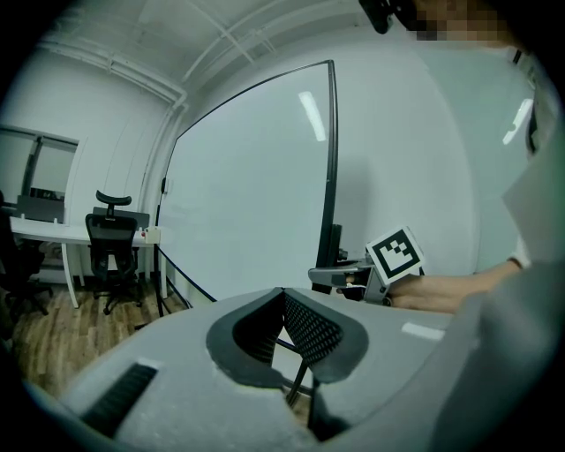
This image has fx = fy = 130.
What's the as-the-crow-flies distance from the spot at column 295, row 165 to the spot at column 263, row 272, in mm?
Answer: Roughly 307 mm in a straight line.
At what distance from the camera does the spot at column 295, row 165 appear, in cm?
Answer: 34.3 cm from the camera.
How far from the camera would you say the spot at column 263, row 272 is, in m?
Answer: Around 0.358 m.
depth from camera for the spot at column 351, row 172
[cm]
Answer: Depth: 57.8 cm.
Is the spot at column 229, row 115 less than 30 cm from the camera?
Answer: No
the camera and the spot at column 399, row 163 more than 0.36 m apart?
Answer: Yes
